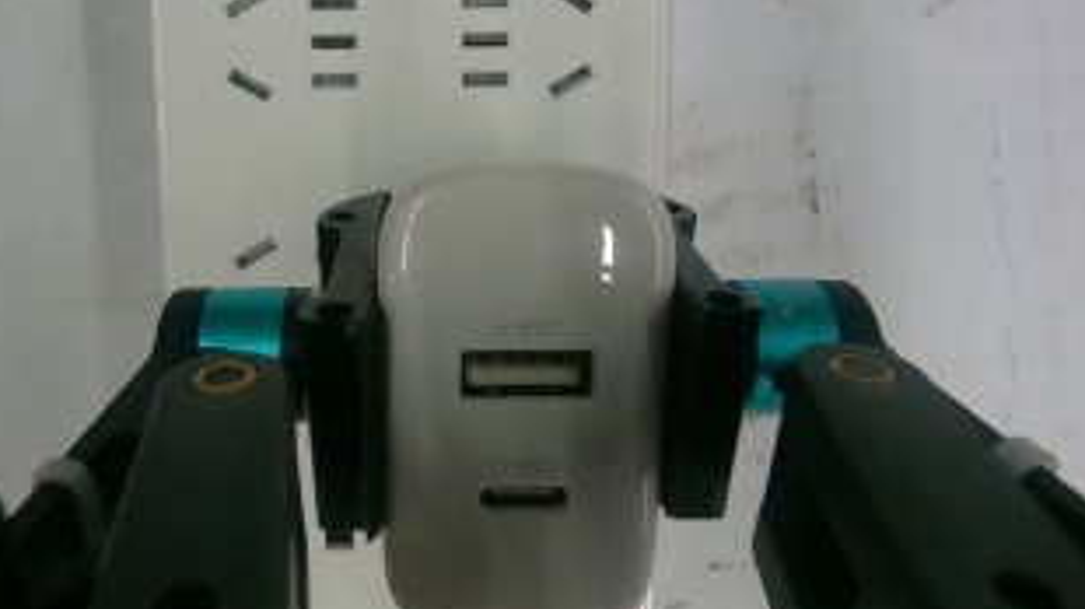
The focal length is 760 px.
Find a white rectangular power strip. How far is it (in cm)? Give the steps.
Location: (414, 22)
Edge pixels: (159, 82), (666, 82)
Apparent size = 666 - 159 = 507 px
Actual size ≈ 8.5 cm
Distance = focal length * actual size / apparent size = 760 * 8.5 / 507 = 12.7 cm
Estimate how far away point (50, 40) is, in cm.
15.6
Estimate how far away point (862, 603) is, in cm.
6.0
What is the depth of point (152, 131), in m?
0.158
